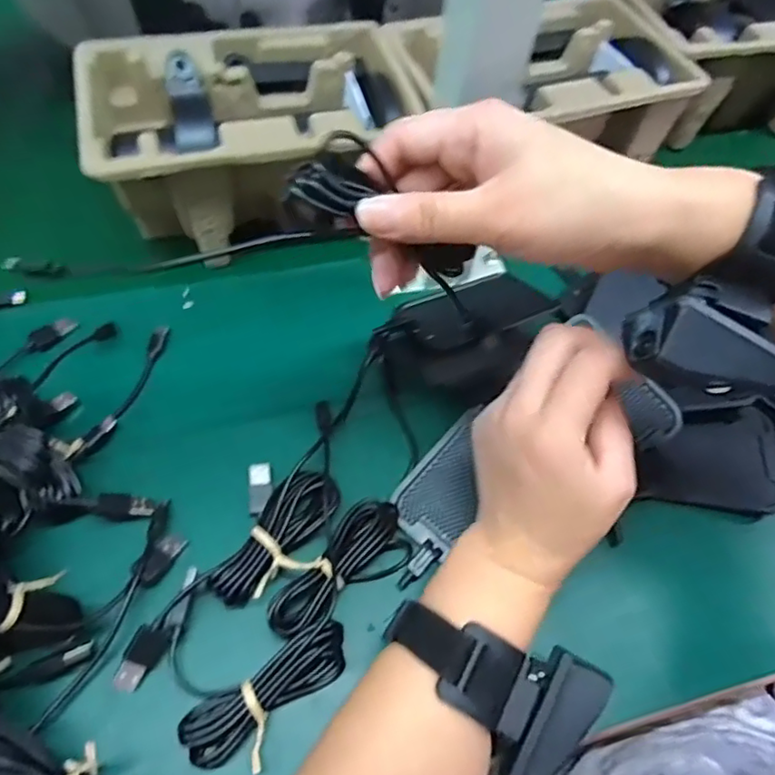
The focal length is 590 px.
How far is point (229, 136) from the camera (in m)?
0.398
